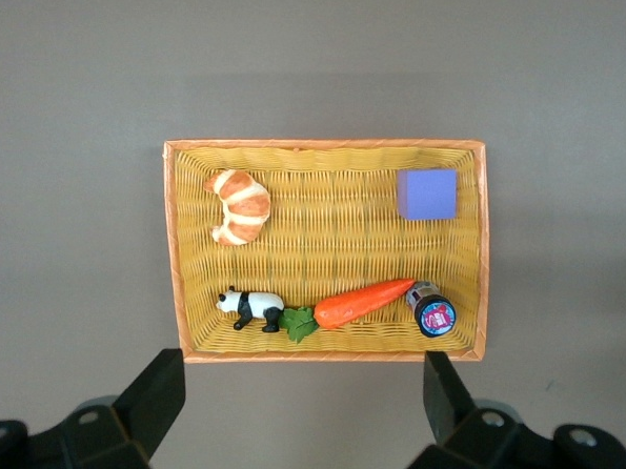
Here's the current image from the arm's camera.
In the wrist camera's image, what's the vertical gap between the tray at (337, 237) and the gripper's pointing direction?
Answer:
Up 0.2 inches.
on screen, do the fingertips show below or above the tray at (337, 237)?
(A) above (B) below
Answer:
B
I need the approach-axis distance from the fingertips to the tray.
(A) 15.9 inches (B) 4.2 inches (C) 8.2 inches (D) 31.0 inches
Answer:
A
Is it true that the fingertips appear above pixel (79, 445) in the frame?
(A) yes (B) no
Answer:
A
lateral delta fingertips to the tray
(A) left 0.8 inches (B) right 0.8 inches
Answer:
B
